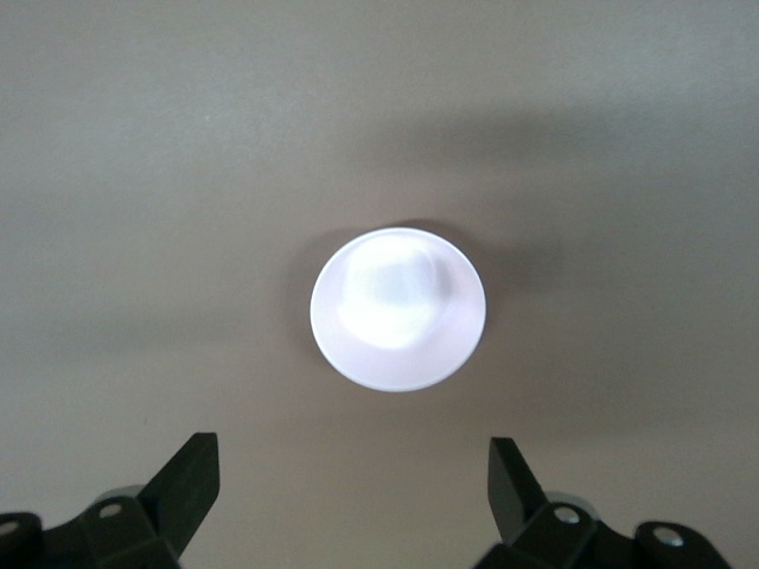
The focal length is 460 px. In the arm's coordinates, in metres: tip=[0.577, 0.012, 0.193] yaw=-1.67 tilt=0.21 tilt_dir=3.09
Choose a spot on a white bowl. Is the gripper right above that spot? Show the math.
White bowl: at (399, 296)
Spot straight below the gripper: (366, 300)
Error right in the image ≈ 0.024 m
Error up in the image ≈ 0.001 m
Image right, in the arm's axes = (cos(yaw), sin(yaw)) = (cos(-1.67), sin(-1.67)) = (-0.099, -0.995)
Image up, in the arm's axes = (-sin(yaw), cos(yaw)) = (0.995, -0.099)
Move = error right · image right + error up · image up = 0.024 · (-0.099, -0.995) + 0.001 · (0.995, -0.099) = (-0.001, -0.024) m
Target = tip + move = (0.577, 0.012) + (-0.001, -0.024) = (0.576, -0.012) m
Length of the move = √((-0.001)² + (-0.024)²) = 0.024 m
Lined up (within 0.02 m)? 0.024 ≥ 0.02, so no
